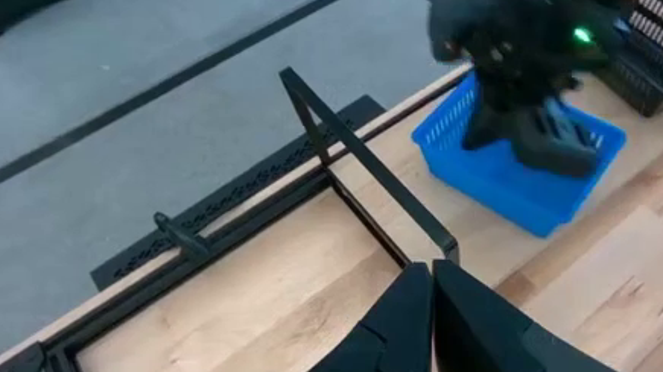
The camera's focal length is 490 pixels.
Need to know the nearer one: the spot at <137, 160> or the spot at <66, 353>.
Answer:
the spot at <66, 353>
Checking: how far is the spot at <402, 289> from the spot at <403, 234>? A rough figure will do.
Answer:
0.4 meters
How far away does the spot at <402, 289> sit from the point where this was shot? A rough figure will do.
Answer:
0.1 meters
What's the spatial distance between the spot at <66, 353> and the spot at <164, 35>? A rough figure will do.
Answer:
2.0 meters
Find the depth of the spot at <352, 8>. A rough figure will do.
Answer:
2.1 meters
